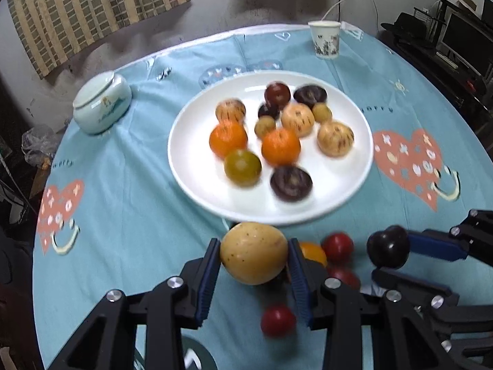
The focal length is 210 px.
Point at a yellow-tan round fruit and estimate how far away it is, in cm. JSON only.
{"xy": [253, 253], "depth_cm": 10.2}
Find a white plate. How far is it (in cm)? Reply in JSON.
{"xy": [191, 163], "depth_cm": 24.6}
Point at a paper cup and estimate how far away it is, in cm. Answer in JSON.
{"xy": [324, 39], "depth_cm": 33.9}
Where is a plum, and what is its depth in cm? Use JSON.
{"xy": [387, 251], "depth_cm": 10.2}
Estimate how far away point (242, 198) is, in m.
0.23
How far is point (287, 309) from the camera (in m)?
0.16
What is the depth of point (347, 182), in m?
0.21
